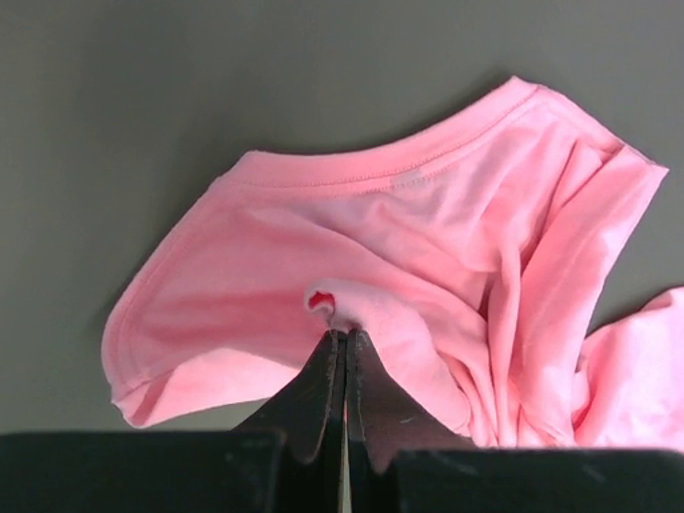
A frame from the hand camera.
Input: How far away does the shirt seen at column 443, row 263 sit from the point where this was shot, in cm? Return JSON.
Output: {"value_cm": 27.3}
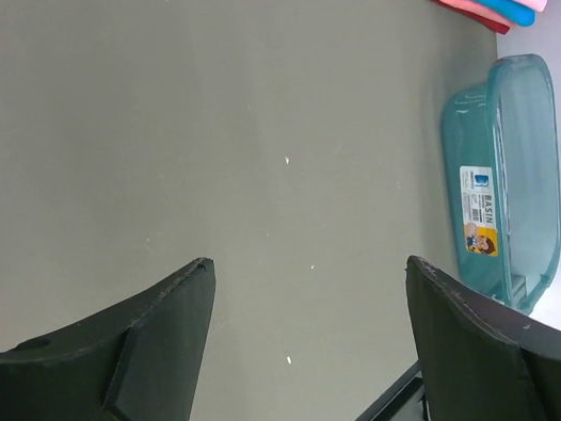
Input: How far away does the translucent teal plastic tub seen at column 525, row 171 sit from the point where this was shot, in cm? Return JSON.
Output: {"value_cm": 70.3}
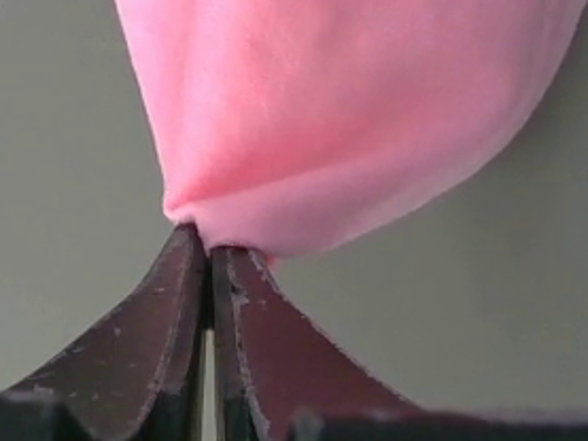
Input: How far away does the spot at pixel column 370, row 138 sit from the point where this was shot, in cm? Return JSON.
Output: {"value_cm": 15.1}
